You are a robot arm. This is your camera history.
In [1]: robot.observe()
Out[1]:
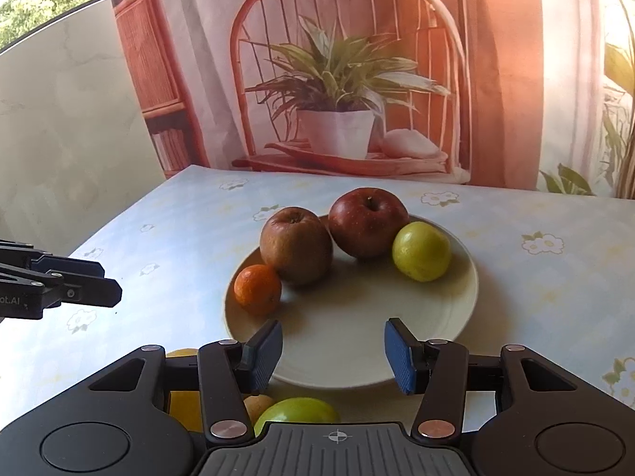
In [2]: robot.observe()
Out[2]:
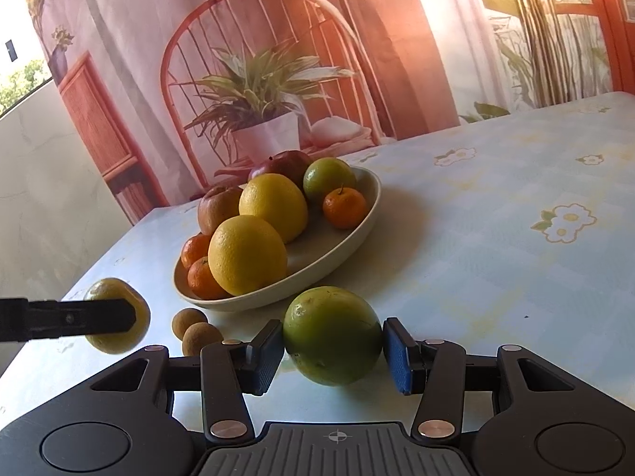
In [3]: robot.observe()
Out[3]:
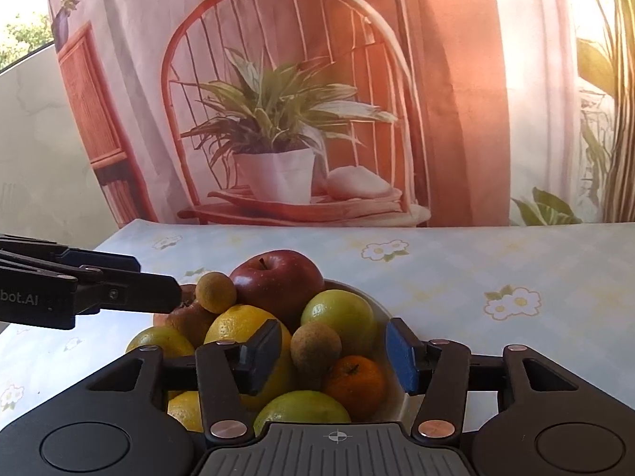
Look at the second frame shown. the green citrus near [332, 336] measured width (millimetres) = 38
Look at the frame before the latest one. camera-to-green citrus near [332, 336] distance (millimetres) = 126
